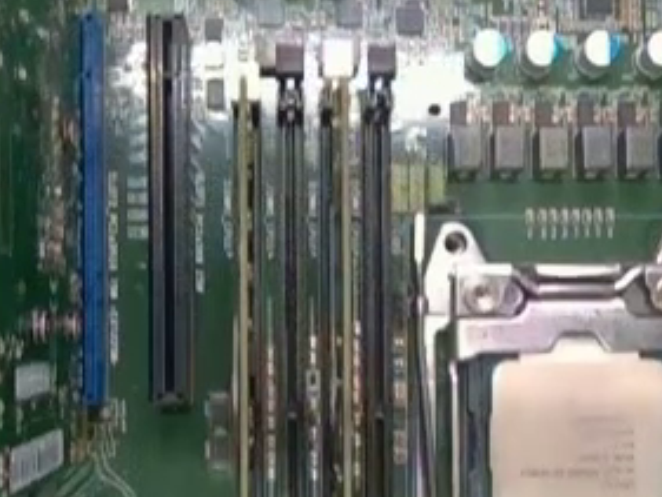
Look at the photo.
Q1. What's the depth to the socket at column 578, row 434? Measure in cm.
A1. 21.6

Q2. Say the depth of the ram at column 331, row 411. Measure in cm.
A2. 21.9

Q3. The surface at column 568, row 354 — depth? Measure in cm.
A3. 21.8

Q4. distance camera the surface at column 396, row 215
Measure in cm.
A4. 22.6

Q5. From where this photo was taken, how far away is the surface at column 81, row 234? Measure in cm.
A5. 20.9

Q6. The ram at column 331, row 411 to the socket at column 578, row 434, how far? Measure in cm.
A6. 5.8

